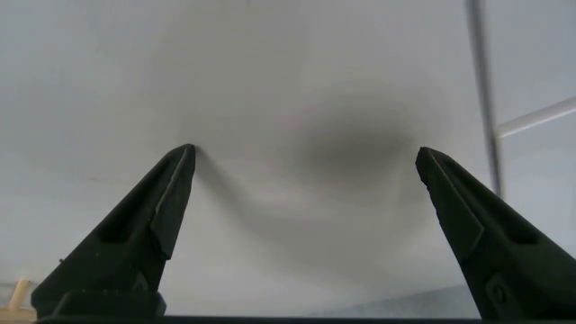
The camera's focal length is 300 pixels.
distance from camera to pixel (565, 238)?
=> 10.1 in
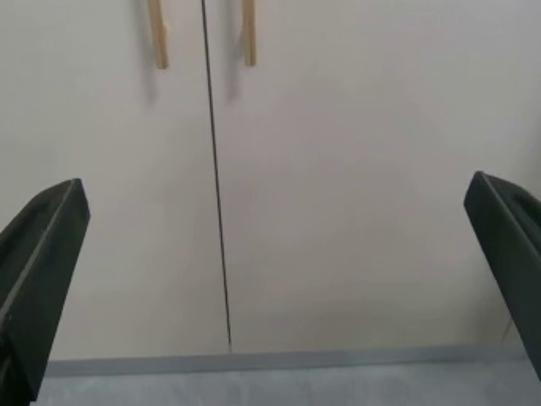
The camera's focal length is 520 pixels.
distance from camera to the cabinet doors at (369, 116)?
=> 21.1 in
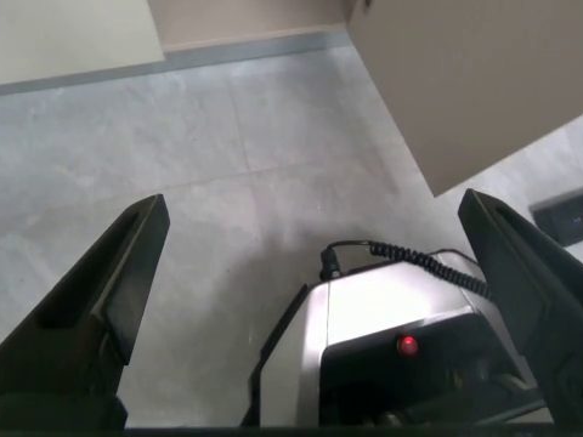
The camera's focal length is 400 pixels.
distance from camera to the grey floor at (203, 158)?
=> 33.7 in
